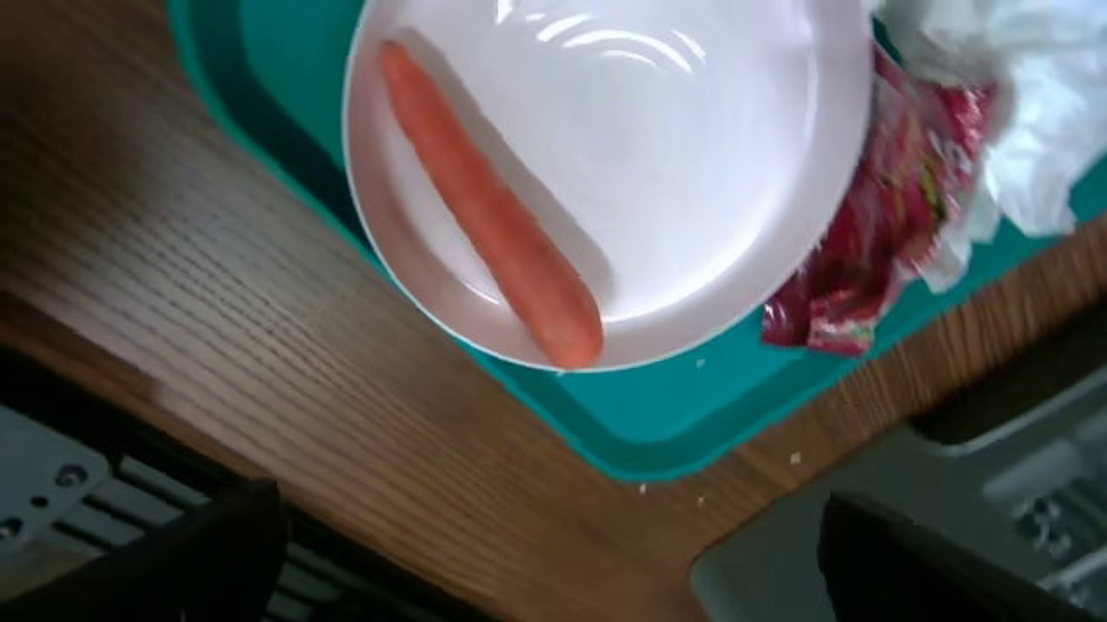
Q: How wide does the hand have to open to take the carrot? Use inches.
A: 0.8 inches.
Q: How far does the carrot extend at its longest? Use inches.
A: 5.1 inches.
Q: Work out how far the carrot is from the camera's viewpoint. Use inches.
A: 8.1 inches.
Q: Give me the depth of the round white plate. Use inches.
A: 8.3 inches.
